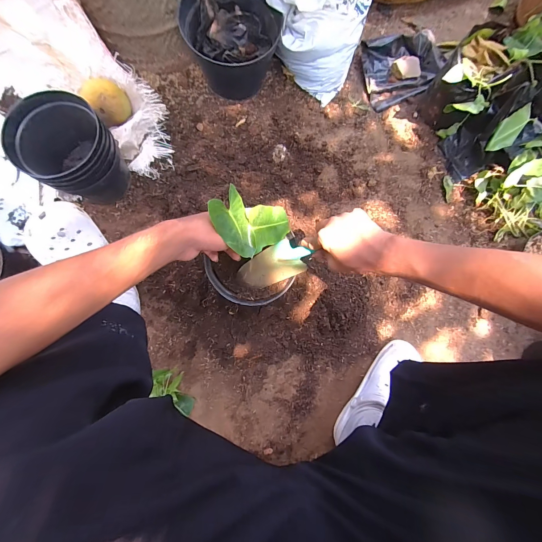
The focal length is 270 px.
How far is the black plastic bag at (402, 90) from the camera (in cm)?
75.7
